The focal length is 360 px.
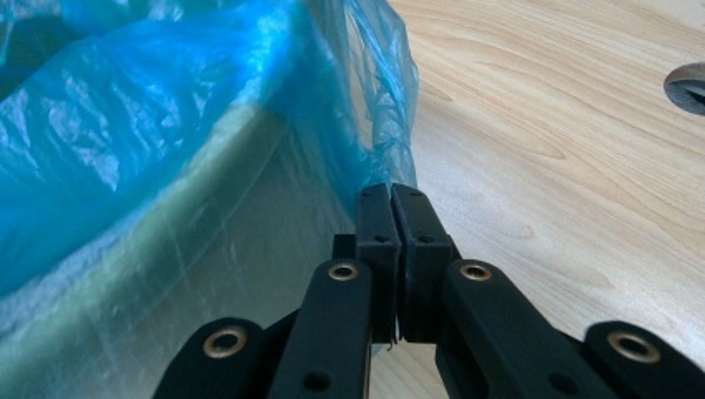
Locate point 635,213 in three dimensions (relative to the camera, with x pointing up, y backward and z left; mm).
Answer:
(-9, -229, -181)

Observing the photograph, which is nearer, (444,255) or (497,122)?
(444,255)

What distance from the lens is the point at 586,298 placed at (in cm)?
21.4

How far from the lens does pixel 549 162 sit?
10.18 inches

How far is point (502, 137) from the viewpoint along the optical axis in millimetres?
277

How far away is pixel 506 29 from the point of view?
325 mm

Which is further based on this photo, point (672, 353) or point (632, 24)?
point (632, 24)

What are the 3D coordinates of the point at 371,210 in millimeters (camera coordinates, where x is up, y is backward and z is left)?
(-3, -94, -5)

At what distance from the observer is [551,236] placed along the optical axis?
0.235 metres

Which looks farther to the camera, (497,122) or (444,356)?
(497,122)

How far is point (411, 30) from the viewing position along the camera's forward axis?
1.160ft

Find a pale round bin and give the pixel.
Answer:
(167, 275)

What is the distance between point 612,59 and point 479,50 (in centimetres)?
10.2

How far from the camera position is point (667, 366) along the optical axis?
51 mm

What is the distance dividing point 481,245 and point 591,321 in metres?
0.074

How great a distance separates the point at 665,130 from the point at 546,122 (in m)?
0.075

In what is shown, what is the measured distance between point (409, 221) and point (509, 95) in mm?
252

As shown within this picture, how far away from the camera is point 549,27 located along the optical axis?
314mm
